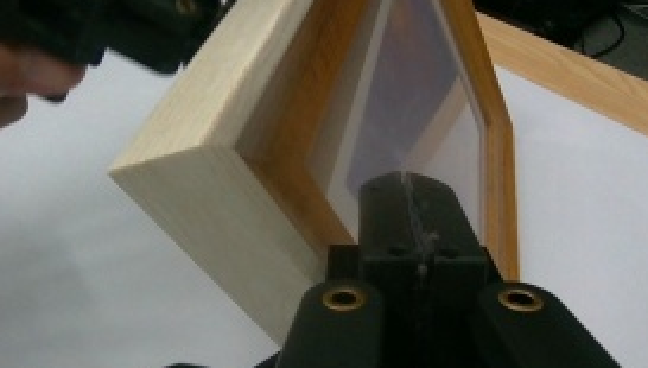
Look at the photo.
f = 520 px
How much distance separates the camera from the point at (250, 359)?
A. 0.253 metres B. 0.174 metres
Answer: A
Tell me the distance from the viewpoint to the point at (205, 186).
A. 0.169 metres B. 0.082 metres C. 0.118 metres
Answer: B
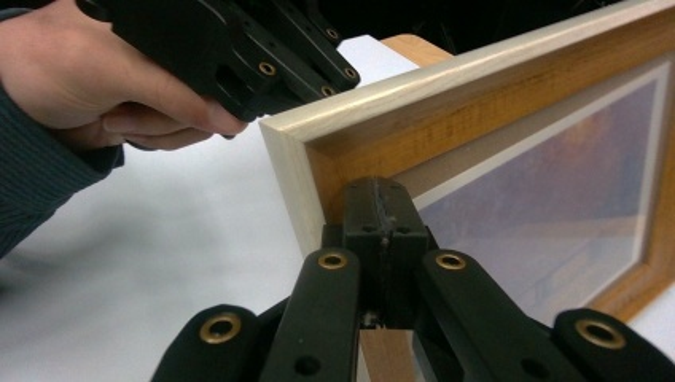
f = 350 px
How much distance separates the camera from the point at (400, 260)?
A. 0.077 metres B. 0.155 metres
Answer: A
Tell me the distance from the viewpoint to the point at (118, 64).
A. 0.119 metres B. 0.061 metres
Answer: A
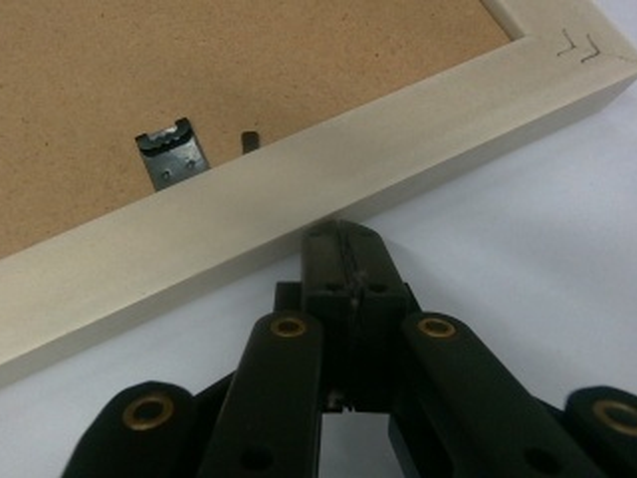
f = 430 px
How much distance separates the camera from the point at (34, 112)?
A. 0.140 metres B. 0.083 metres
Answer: A
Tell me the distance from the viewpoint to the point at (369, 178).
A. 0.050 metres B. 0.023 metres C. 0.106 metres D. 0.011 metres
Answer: C
